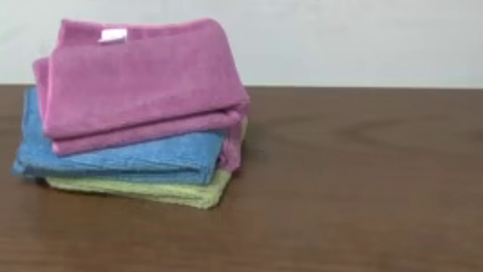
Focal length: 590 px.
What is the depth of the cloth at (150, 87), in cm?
42.7
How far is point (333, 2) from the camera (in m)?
0.59
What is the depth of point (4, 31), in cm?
66.1
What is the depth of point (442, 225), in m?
0.40
